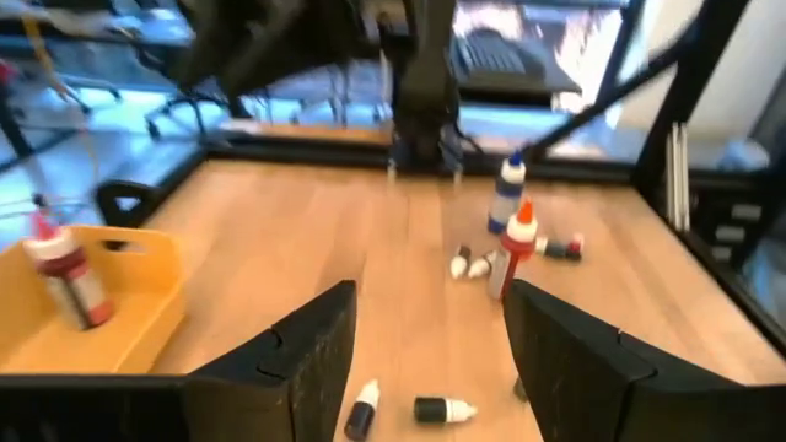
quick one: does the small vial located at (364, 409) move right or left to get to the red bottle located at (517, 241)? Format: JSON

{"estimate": "right"}

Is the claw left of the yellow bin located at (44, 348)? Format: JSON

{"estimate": false}

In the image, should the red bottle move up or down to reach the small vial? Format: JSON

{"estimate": "down"}

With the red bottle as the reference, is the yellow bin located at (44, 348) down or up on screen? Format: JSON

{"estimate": "down"}

